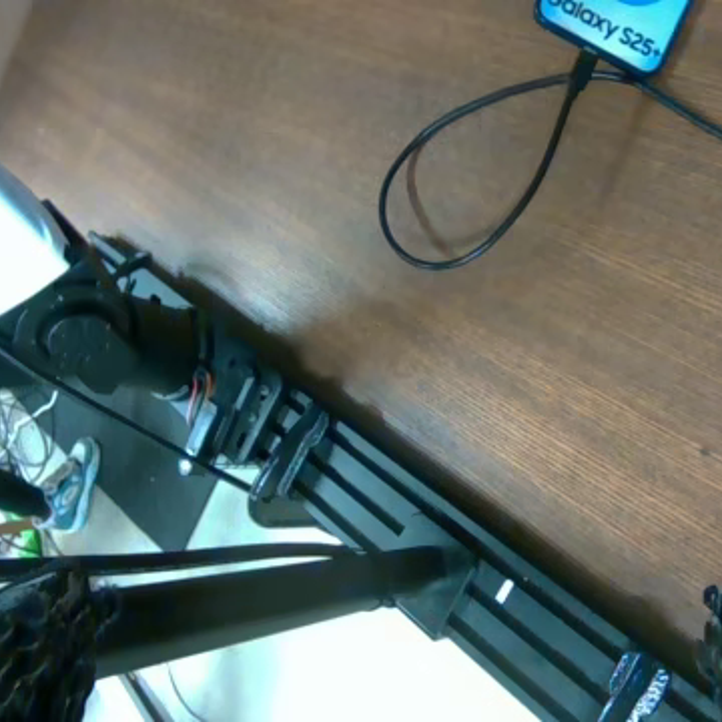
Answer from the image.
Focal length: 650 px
Looking down the gripper's axis, how far ahead of the tips is the phone? (in mm) Answer in JSON.
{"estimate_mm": 319}
Operator question: how far should I jog the arm left/right and up/down to center on the phone? (in mm) Answer in JSON. Positive means right and down.
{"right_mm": 114, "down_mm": -89}
